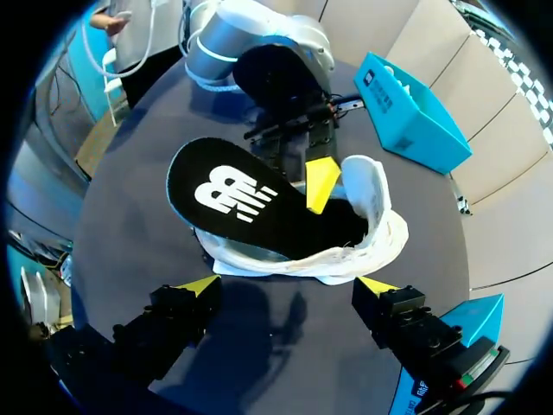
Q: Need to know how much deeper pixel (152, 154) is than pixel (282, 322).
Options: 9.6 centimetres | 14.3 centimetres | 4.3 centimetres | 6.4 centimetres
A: 4.3 centimetres
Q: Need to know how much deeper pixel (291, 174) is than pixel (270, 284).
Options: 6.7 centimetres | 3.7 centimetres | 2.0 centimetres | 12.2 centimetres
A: 6.7 centimetres
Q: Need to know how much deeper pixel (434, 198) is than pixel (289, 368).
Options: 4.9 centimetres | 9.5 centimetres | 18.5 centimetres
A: 18.5 centimetres
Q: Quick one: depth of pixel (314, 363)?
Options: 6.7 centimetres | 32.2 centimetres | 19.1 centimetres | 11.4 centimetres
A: 19.1 centimetres
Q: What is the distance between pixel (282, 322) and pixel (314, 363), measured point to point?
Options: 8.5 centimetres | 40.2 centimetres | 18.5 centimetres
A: 8.5 centimetres
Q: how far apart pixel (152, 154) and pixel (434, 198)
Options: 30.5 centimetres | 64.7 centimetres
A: 64.7 centimetres
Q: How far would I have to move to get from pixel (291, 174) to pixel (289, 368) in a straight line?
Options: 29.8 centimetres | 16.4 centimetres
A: 29.8 centimetres
